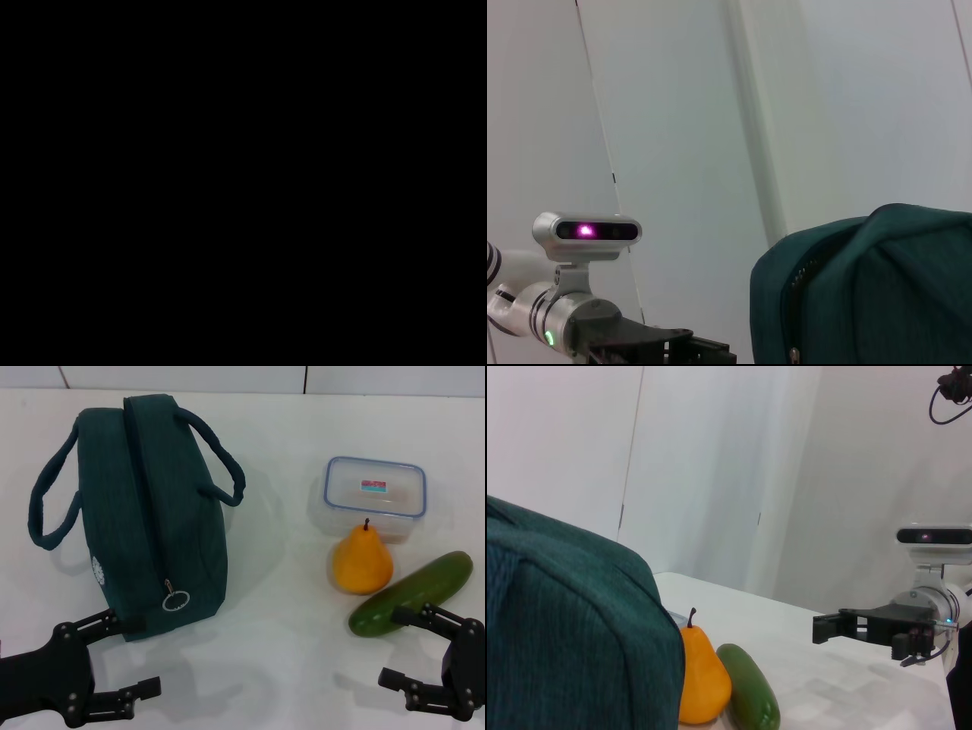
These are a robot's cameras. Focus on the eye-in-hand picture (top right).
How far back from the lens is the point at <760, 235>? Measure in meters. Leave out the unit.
1.46
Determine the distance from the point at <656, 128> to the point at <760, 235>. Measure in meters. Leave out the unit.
0.39
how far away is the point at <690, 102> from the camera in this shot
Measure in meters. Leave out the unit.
1.47
